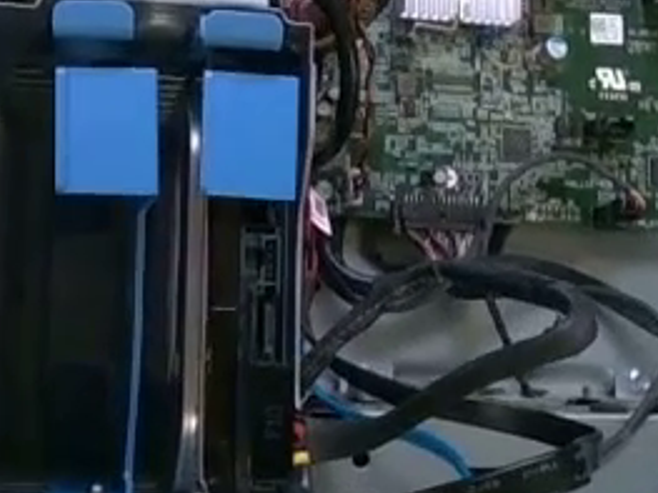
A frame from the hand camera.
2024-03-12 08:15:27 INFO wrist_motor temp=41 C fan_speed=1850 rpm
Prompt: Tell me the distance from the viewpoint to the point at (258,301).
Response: 8.2 inches

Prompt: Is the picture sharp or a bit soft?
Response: It is a bit soft, with fine details and small lettering blurred.

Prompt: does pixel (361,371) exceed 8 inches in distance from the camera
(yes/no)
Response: yes

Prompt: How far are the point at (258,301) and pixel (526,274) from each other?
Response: 6.5 inches

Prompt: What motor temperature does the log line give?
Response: The log line gives a motor temperature of 41 C.

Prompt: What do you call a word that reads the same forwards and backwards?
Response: It is called a palindrome.

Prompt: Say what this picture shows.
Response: It shows the inside of a computer case with blue-tabbed black bays, a green circuit board and several cables.

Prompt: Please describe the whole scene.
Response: The view looks down into the inside of a computer. On the left are black drive bays with bright blue tabs, and at the upper right is a green circuit board. Black cables and one blue cable run across the grey metal base below the board.

